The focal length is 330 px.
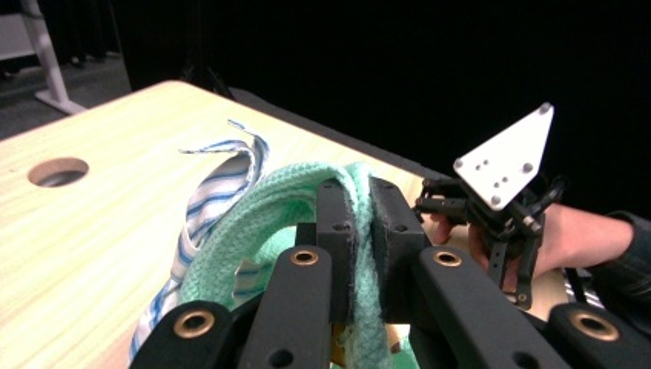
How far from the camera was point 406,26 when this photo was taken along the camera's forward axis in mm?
1039

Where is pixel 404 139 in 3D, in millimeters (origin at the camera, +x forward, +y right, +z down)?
(1210, 293, -162)

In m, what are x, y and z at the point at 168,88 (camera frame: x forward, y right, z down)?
(0.506, -0.238, -0.146)

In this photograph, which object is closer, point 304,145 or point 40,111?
point 304,145

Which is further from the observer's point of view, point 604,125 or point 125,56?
point 125,56

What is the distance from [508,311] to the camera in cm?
5.6

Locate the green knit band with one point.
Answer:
(310, 191)

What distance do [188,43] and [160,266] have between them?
137.8cm

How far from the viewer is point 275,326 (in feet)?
0.173

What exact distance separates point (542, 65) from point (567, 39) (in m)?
0.079

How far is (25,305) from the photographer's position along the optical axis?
230 mm

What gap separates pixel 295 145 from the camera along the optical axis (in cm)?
45.1

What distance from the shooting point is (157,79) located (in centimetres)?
144.3

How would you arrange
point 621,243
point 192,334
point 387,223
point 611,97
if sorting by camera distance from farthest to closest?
point 611,97 > point 621,243 > point 387,223 > point 192,334

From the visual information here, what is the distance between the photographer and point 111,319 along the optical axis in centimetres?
23.4

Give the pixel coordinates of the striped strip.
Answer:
(217, 179)

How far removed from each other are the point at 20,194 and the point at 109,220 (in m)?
0.087

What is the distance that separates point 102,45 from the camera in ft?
6.258

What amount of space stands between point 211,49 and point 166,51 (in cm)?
18.2
